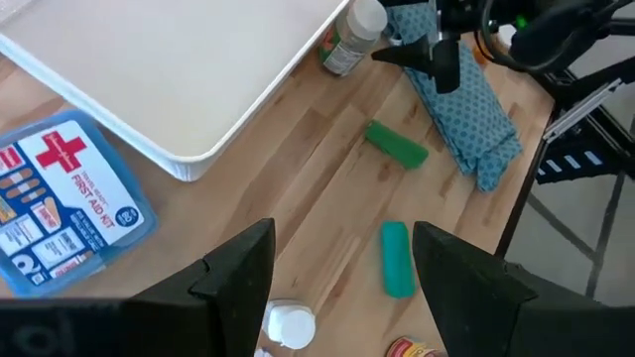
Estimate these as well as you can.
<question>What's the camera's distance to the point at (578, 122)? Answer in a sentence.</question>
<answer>The point at (578, 122) sits 71.4 centimetres from the camera.</answer>
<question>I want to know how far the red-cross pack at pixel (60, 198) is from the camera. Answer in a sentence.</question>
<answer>The estimated depth of the red-cross pack at pixel (60, 198) from the camera is 31.0 centimetres.</answer>
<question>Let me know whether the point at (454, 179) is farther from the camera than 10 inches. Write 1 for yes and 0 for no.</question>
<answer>1</answer>
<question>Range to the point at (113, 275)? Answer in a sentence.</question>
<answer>The distance between the lens and the point at (113, 275) is 35.2 centimetres.</answer>
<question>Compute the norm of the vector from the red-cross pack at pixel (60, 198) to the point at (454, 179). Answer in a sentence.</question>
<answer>The red-cross pack at pixel (60, 198) and the point at (454, 179) are 54.4 centimetres apart.</answer>
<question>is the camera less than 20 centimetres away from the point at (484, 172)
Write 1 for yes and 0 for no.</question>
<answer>0</answer>
